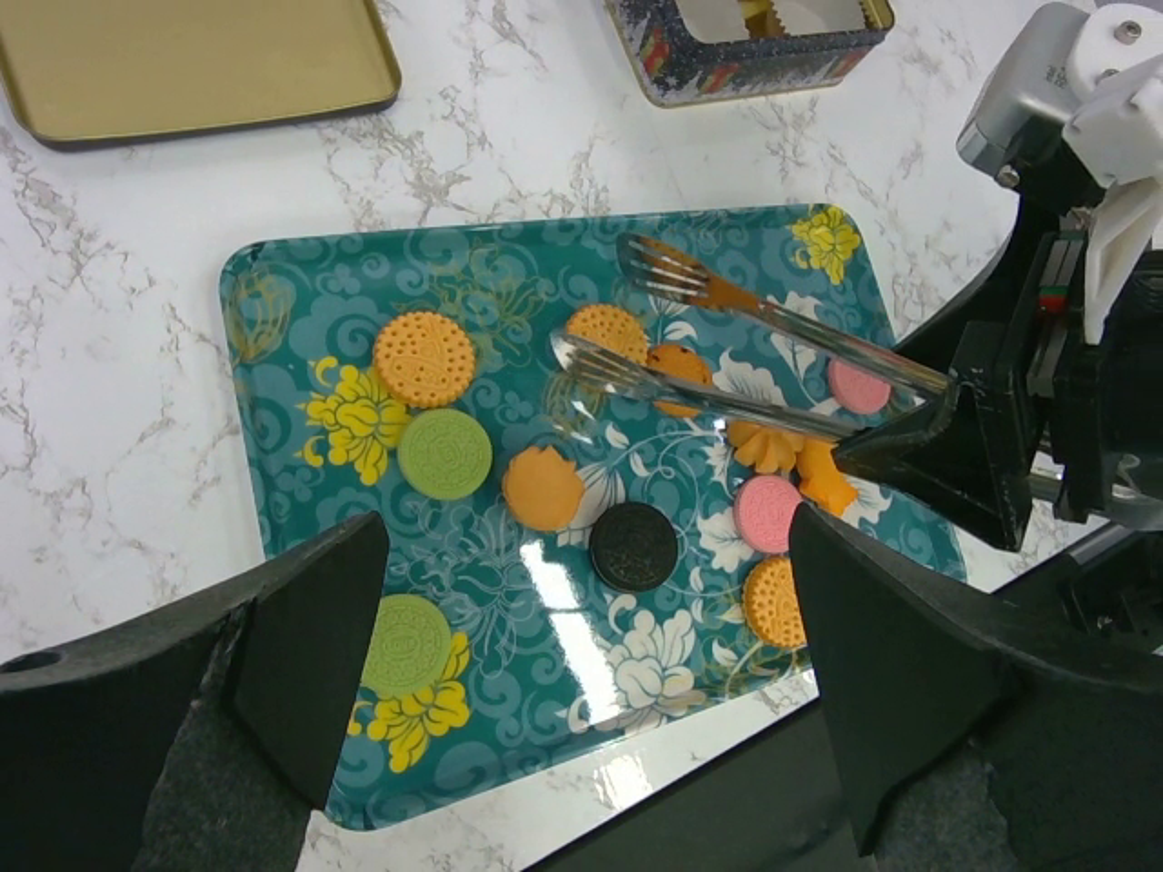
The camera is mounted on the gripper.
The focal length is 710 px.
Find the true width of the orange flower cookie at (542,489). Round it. 4 cm, roughly.
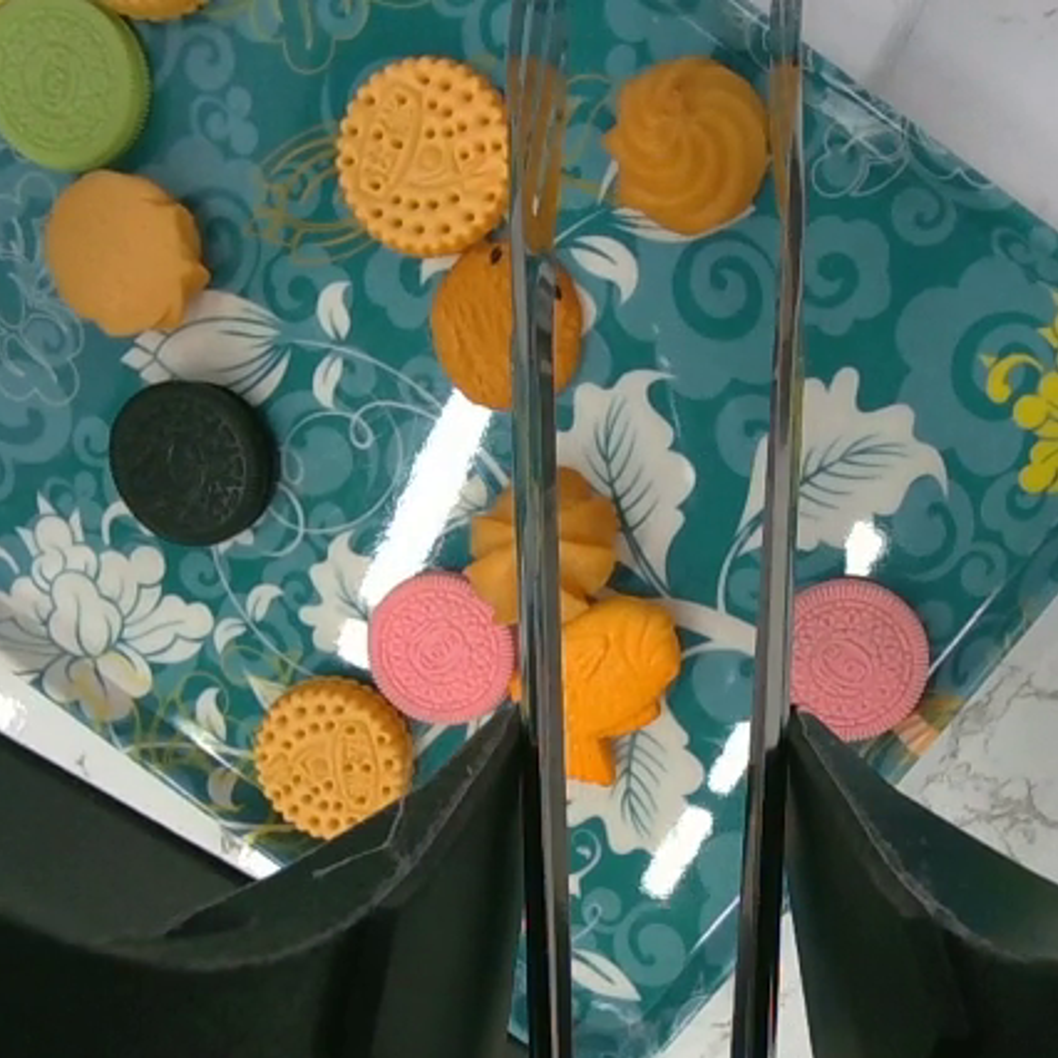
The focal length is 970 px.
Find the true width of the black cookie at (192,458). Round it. 5 cm, roughly.
